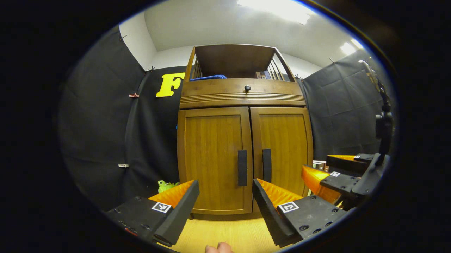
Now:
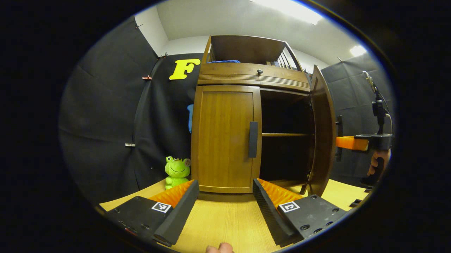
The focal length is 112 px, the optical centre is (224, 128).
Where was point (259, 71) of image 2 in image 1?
[247, 88]
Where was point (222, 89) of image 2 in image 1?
[206, 113]
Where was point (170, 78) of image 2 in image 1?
[156, 95]
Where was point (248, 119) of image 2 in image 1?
[236, 146]
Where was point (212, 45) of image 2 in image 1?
[197, 57]
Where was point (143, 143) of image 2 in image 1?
[136, 164]
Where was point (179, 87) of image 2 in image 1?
[167, 105]
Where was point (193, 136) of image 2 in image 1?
[179, 165]
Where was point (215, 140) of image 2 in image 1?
[203, 169]
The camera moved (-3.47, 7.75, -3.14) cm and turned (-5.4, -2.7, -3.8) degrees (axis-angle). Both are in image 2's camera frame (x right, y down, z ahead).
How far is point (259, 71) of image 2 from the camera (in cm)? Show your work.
Match in image 1: (247, 88)
Lens distortion: too large to triangulate
Depth ≈ 44.0 cm
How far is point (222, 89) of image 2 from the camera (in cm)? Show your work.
Match in image 1: (206, 113)
Lens distortion: too large to triangulate
Depth ≈ 45.5 cm
